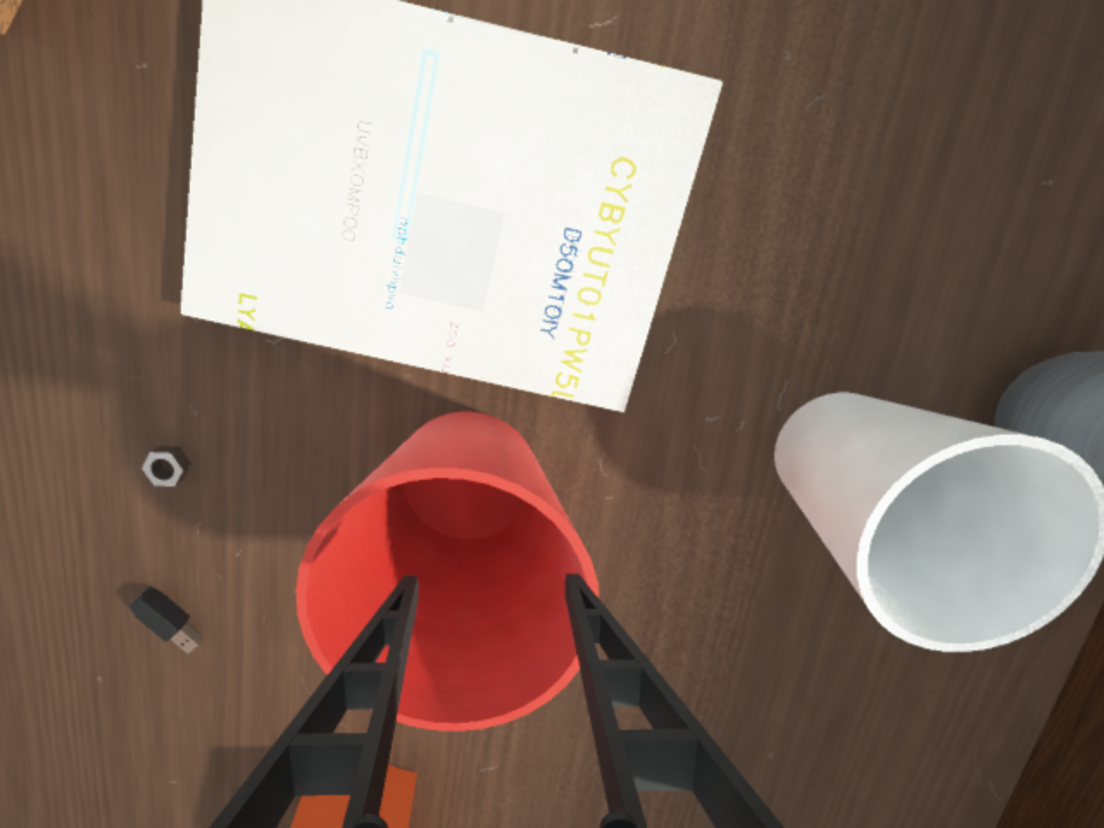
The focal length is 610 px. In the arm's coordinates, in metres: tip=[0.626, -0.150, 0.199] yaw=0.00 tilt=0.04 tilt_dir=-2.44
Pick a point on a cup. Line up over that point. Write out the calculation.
Cup: at (464, 570)
Spot straight below the gripper: (497, 454)
Gap right in the image ≈ -0.014 m
Gap up in the image ≈ -0.045 m
Image right, in the arm's axes = (cos(yaw), sin(yaw)) = (cos(0.00), sin(0.00)) = (1.000, 0.000)
Image up, in the arm's axes = (-sin(yaw), cos(yaw)) = (0.000, 1.000)
Move = gap right × image right + gap up × image up = -0.014 × (1.000, 0.000) + (-0.045) × (0.000, 1.000) = (-0.014, -0.045) m
New position = tip + move = (0.626, -0.150) + (-0.014, -0.045) = (0.612, -0.195) m
Distance to move = √((-0.014)² + (-0.045)²) = 0.047 m
Already lined up (within 0.02 m)? 0.047 ≥ 0.02, so no
